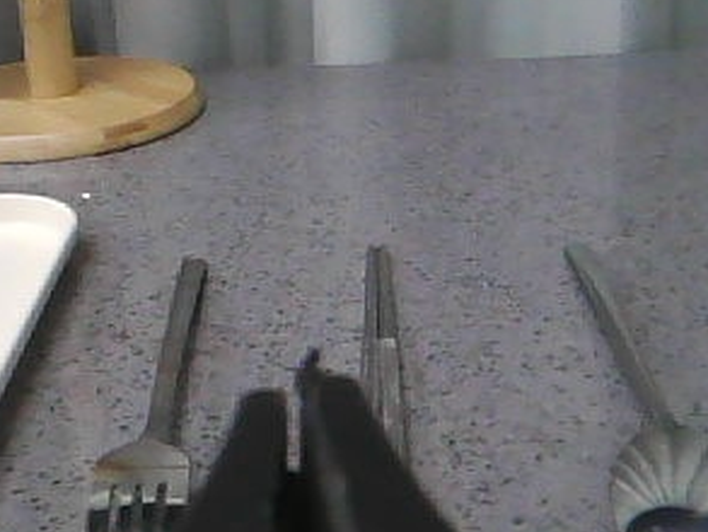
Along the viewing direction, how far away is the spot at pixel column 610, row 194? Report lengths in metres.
0.484 m
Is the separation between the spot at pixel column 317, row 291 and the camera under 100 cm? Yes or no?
yes
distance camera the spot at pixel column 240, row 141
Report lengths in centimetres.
55.3 cm
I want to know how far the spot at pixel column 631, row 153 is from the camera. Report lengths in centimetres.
52.7 cm
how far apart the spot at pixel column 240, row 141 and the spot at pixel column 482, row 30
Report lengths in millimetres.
197 mm
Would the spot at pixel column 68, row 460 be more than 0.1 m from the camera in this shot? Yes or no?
yes
